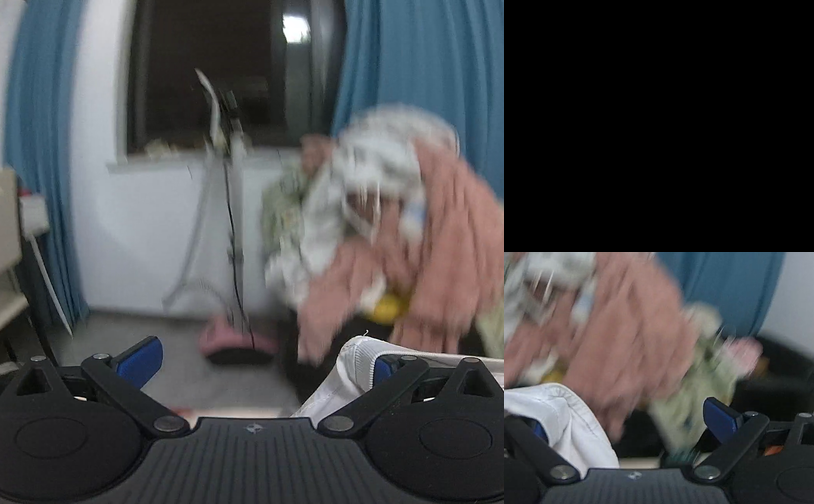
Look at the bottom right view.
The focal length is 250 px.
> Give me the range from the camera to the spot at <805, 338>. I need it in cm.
About 137.2 cm
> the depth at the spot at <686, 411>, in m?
About 0.889 m
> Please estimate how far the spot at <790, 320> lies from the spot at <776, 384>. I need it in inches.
About 32.4 in
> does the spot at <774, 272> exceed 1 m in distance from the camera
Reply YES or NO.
YES
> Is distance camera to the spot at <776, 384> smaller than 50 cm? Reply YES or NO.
NO
